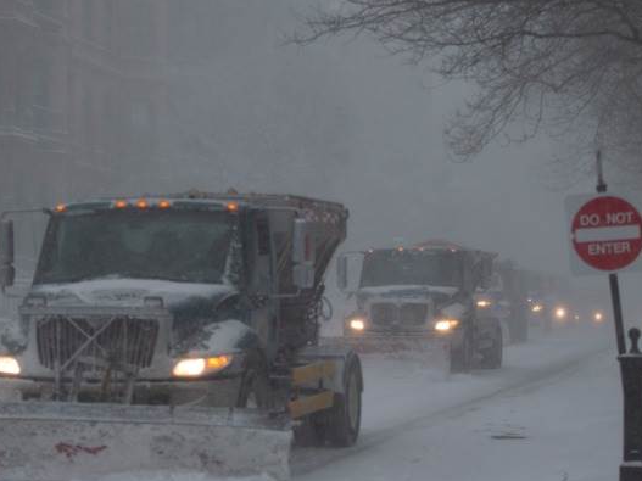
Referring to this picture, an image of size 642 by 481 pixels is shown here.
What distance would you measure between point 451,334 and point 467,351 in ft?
5.29

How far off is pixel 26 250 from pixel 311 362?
40.8 m

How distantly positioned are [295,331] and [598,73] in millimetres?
8168

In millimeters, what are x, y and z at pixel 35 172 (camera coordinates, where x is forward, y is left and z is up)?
(53703, 9970, 2386)

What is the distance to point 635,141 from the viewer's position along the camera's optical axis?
127 feet

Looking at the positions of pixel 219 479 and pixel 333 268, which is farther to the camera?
pixel 333 268

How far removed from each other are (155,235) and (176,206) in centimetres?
36

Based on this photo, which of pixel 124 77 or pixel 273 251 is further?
pixel 124 77

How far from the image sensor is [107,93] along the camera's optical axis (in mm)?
63823

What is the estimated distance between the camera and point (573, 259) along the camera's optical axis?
12462mm

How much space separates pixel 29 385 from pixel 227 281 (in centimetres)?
208

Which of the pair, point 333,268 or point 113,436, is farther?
point 333,268

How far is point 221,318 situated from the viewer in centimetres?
1357

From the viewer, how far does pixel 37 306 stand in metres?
13.1

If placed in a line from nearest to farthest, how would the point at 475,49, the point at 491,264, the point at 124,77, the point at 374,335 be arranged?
the point at 475,49, the point at 374,335, the point at 491,264, the point at 124,77

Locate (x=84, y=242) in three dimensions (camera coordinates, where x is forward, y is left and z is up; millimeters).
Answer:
(14431, 2218, -23)

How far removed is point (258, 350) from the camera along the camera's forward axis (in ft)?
45.4

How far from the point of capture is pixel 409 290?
30868 millimetres

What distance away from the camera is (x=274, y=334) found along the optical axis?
15.2m

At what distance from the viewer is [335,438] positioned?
1706 centimetres

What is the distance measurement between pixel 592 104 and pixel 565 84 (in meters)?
12.8

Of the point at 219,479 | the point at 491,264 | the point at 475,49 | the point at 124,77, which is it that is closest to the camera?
the point at 219,479

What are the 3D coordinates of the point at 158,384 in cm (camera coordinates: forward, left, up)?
(1275, 134, -119)
